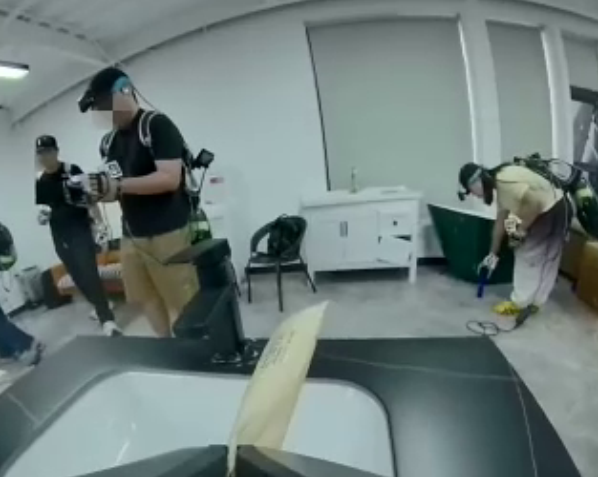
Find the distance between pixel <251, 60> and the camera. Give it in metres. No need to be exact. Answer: Approximately 2.82 m
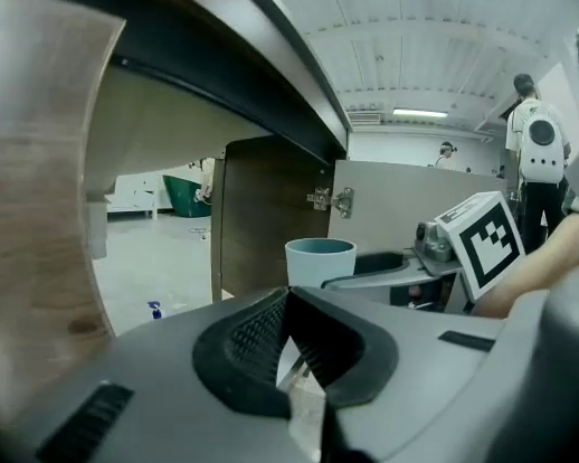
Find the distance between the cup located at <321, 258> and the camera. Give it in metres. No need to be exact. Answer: Approximately 0.16 m
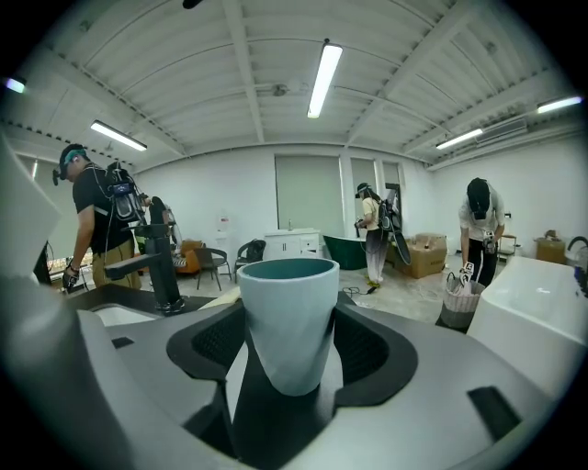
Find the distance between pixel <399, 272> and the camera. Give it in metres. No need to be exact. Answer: Approximately 2.11 m
